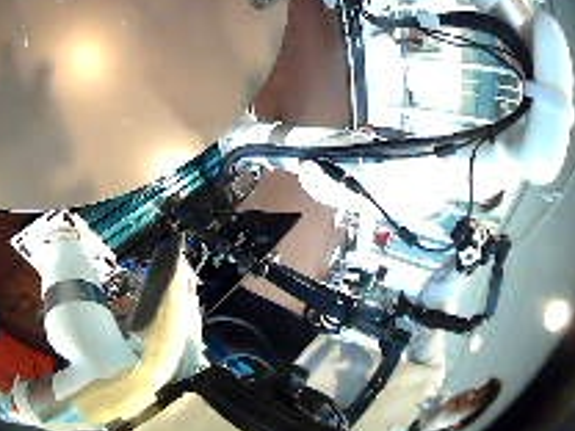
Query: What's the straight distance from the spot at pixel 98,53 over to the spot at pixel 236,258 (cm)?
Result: I'd say 35.0 centimeters.
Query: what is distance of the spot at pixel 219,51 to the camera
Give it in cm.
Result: The depth is 26.4 centimeters.
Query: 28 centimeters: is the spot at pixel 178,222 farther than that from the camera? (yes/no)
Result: yes
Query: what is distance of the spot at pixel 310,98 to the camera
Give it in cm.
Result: The camera is 201.3 centimeters from the spot at pixel 310,98.
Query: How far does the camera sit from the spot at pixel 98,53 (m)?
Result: The camera is 0.128 meters from the spot at pixel 98,53.
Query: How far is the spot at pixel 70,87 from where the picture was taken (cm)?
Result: Its depth is about 12.3 centimeters.
